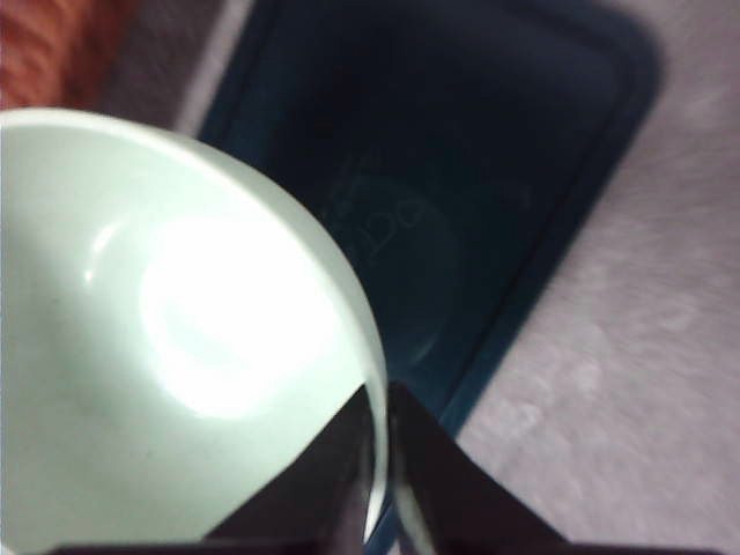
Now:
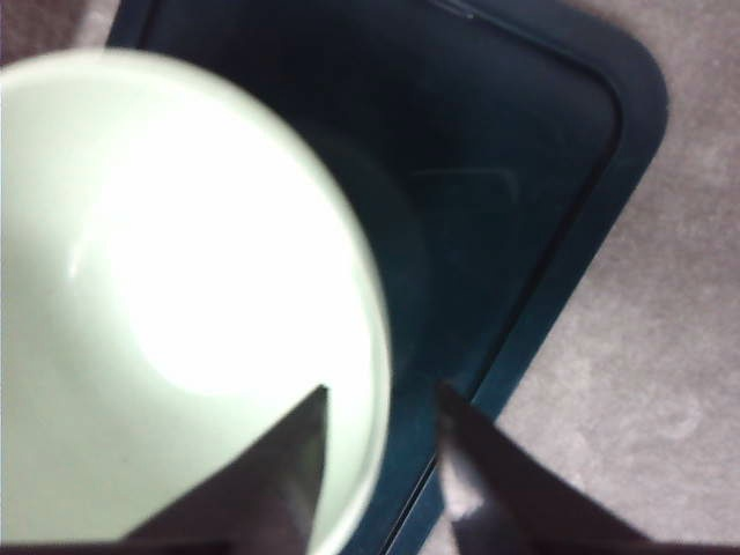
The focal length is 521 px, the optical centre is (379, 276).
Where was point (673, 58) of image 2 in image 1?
[669, 29]
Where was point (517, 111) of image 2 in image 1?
[547, 72]
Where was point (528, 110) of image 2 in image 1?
[556, 71]
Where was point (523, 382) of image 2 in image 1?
[551, 289]
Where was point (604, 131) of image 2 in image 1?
[615, 85]
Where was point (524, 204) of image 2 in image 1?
[553, 144]
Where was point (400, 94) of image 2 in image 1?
[456, 61]
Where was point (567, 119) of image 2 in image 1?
[586, 77]
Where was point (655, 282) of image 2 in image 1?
[657, 206]
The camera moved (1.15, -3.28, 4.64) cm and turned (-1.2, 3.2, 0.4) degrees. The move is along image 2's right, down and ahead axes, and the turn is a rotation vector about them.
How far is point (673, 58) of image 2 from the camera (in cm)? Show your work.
Same point in image 1: (669, 29)
Lens distortion: small
Without the rotation = (669, 29) rotated by (1.2, -3.2, -0.4) degrees = (633, 21)
Parallax in x = 633 − 673 = -40 px
Pixels from centre = 633 − 379 = 254 px
Depth = (focal length × move right − pixels from centre × move ahead) / parallax = (521 × 1.15 − 254 × 4.64) / (-40) = (599.15 − 1178.56) / (-40) = -579.41 / (-40) = 14.5 cm
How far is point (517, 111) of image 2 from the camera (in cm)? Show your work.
Same point in image 1: (547, 72)
Lens distortion: small
Without the rotation = (547, 72) rotated by (1.2, -3.2, -0.4) degrees = (515, 62)
Parallax in y = 62 − 111 = -49 px
Pixels from centre = 62 − 276 = -214 px
Depth = (focal length × move down − pixels from centre × move ahead) / parallax = (521 × (-3.28) − (-214) × 4.64) / (-49) = (-1708.88 − (-992.96)) / (-49) = -715.92 / (-49) = 14.6 cm
